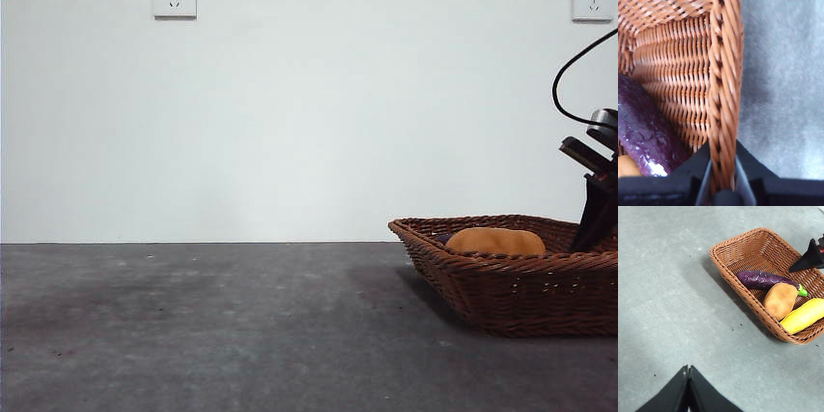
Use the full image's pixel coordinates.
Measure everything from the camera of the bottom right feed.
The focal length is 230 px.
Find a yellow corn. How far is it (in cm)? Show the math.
Location: (806, 315)
Edge pixels: (799, 306), (812, 324)
Span in pixels = √((812 − 799)² + (324 − 306)²) = 22 px
Actual span ≈ 4.4 cm
Distance from the camera = focal length × actual span / span in pixels = 230 × 4.4 / 22 = 46.0 cm
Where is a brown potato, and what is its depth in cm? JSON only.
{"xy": [780, 300], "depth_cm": 47.6}
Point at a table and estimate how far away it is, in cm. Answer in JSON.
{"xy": [624, 306], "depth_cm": 50.7}
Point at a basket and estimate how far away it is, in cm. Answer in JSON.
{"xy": [756, 307], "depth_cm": 46.6}
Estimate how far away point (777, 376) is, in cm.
44.9
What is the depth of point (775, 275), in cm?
52.8
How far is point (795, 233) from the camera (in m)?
0.716
